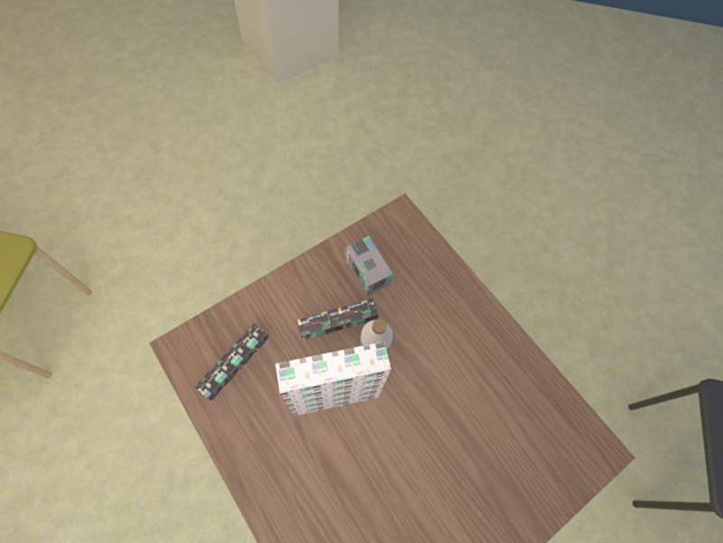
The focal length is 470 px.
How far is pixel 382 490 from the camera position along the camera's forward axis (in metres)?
1.039

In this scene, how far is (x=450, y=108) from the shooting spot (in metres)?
2.690

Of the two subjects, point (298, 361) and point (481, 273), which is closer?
point (298, 361)

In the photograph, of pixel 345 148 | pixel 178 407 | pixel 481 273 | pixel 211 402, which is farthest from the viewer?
pixel 345 148

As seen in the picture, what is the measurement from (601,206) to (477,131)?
2.524 feet

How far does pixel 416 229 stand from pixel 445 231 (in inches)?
41.42

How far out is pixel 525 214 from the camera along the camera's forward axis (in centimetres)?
240.7

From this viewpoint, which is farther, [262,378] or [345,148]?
[345,148]

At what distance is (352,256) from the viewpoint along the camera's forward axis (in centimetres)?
119.9

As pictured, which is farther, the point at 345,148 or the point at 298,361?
the point at 345,148

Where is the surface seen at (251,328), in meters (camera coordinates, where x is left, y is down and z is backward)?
(0.268, 0.138, -1.145)

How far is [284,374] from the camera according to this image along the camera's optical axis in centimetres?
84.6

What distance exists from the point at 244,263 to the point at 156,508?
1.051 meters

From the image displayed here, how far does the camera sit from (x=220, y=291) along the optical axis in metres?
2.146

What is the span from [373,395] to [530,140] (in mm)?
2053

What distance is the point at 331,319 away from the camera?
1.162 meters

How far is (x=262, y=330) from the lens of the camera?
1143mm

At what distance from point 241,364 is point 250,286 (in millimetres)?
212

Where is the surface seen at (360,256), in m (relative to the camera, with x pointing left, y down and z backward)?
(0.003, -0.038, -1.200)

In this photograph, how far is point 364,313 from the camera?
1173 millimetres

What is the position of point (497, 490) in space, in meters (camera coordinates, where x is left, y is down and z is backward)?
(-0.305, 0.491, -1.051)

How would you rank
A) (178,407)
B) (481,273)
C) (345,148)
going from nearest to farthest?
(178,407)
(481,273)
(345,148)

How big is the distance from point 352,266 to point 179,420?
3.815 ft
